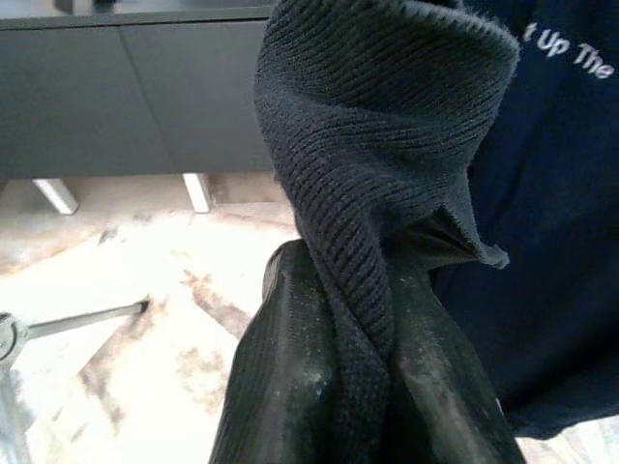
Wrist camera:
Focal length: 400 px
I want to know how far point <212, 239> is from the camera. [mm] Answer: 985
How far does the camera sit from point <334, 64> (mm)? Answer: 64
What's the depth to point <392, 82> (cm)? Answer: 6.3
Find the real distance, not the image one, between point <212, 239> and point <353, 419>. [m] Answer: 0.965
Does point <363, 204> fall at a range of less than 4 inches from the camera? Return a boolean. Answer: true
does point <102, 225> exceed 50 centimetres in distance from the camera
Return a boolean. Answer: true
